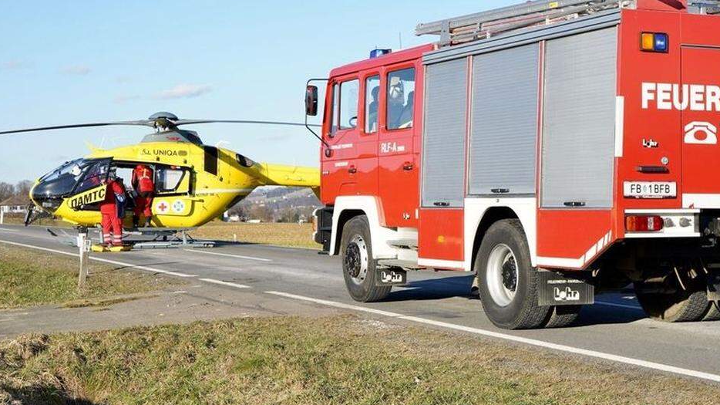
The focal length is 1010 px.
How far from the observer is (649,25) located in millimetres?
9055

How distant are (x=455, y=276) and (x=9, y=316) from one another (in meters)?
8.30

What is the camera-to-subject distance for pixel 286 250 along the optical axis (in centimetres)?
2853

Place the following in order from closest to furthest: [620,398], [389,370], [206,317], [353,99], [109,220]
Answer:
[620,398]
[389,370]
[206,317]
[353,99]
[109,220]

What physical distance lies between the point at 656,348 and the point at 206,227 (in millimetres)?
64075

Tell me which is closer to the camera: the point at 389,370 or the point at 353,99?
the point at 389,370

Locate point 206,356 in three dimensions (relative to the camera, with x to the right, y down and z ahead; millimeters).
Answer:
(-1383, 1388, 9207)

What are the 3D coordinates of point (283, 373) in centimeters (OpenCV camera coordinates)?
(-62, 138, 818)

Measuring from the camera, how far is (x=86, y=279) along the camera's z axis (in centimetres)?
1868

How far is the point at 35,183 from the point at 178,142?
13.0ft

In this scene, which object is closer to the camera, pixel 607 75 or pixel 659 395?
pixel 659 395

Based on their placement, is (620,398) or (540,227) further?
(540,227)

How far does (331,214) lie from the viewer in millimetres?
14421

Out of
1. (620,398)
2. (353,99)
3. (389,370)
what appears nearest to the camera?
(620,398)

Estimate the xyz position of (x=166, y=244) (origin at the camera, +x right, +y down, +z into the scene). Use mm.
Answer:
(-4691, 1006, 24634)

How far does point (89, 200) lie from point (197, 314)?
1599 centimetres

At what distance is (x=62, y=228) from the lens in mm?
55773

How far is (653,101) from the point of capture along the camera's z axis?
9.03 m

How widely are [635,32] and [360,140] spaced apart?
17.1 ft

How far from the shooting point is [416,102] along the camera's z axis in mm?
12176

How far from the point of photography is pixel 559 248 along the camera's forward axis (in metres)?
9.49

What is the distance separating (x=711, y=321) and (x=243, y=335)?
514cm

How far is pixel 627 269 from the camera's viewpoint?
970 centimetres
